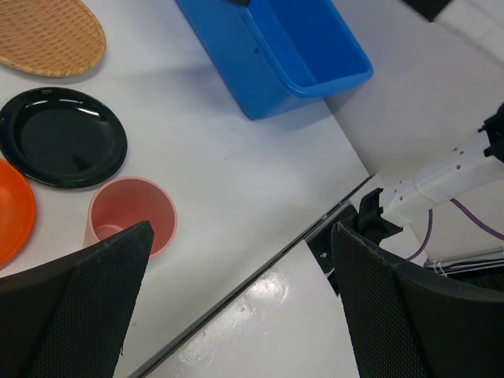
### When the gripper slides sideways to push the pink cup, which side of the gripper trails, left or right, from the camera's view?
right

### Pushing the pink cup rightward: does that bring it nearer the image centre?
yes

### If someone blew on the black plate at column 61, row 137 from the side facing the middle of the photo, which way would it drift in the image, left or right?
left

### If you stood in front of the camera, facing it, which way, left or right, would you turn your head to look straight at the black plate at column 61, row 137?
right

